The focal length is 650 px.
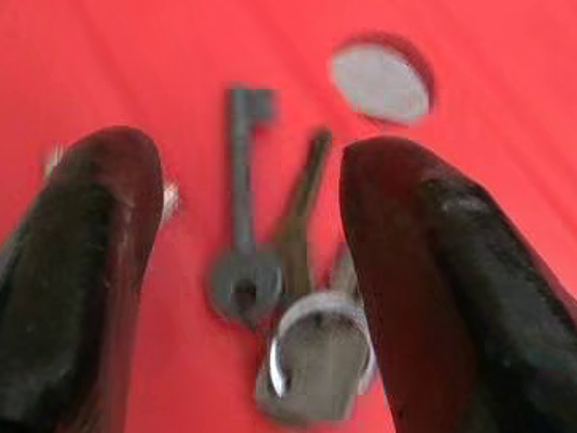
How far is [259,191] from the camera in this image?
0.172 meters

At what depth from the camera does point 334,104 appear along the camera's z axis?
0.606 feet

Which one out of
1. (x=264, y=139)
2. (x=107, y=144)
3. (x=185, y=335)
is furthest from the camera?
(x=264, y=139)

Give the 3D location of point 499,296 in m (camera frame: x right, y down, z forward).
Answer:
(0.020, 0.007, 0.063)

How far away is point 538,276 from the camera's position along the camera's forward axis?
0.066 meters

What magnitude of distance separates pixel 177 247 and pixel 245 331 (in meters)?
0.028

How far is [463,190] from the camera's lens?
76 mm

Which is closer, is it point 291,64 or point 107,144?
point 107,144

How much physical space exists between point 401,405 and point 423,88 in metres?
0.128

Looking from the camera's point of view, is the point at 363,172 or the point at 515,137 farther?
the point at 515,137

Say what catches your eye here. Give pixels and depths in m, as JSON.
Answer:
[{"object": "keys", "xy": [272, 265], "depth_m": 0.161}]

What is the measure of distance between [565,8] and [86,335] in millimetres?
193

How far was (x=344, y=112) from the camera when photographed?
0.184 meters

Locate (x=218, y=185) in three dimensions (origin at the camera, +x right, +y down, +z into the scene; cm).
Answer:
(-1.9, -0.9, 17.2)

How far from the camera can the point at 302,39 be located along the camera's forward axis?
191 mm

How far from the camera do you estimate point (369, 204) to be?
0.089 meters

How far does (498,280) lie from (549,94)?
0.474ft

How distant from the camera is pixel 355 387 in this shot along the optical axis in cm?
15.1
